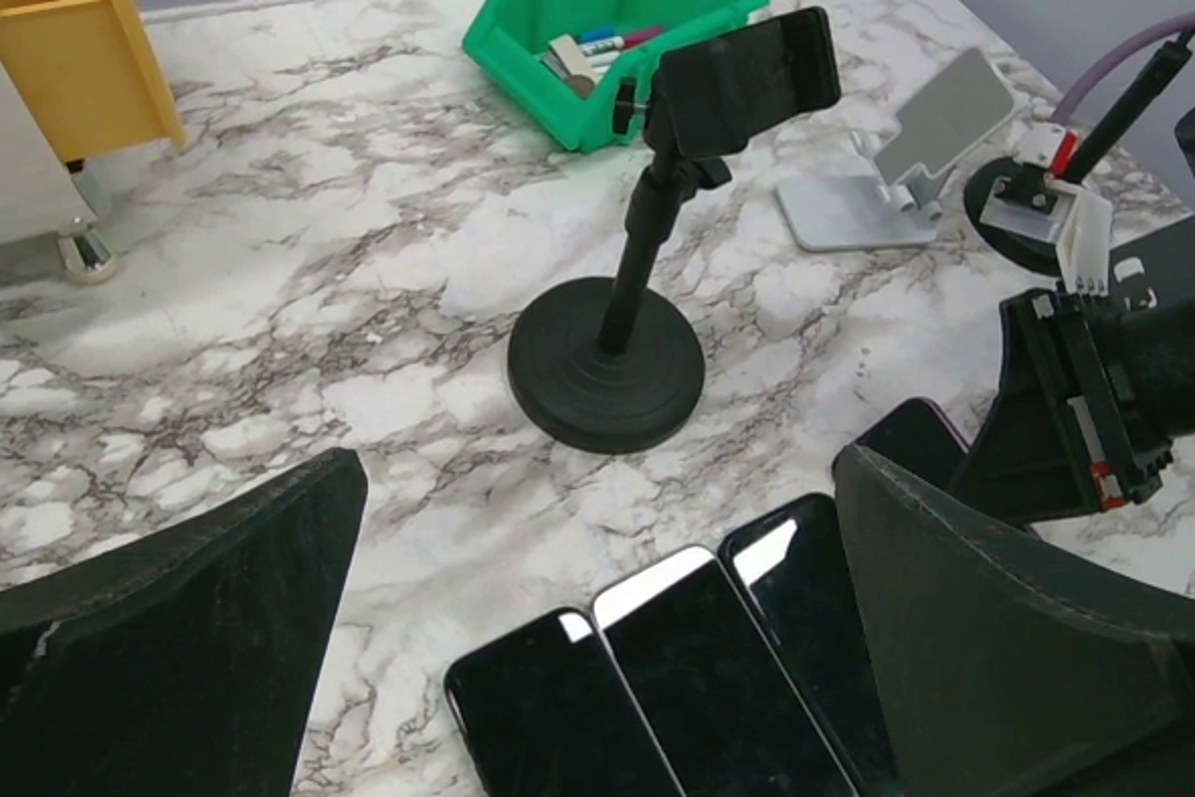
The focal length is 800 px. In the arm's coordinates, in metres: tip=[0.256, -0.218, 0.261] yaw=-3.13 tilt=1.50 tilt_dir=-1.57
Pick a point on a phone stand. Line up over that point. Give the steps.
Phone stand: pixel (959, 124)
Spot straight below the gripper: (512, 727)
Error right in the picture: about 0.240 m
Error up in the picture: about 0.337 m
Picture right, in the arm's axes = (cos(yaw), sin(yaw)) = (cos(-3.13), sin(-3.13)) = (-1.000, -0.012)
Picture up, in the arm's axes = (-sin(yaw), cos(yaw)) = (0.012, -1.000)
Move = error right * picture right + error up * picture up = 0.240 * (-1.000, -0.012) + 0.337 * (0.012, -1.000) = (-0.236, -0.340) m
Goal = tip + move = (0.256, -0.218) + (-0.236, -0.340) = (0.020, -0.558) m
Length of the move = sqrt((-0.236)^2 + (-0.340)^2) = 0.414 m
Already lined up (within 0.02 m)? 0.414 >= 0.02, so no
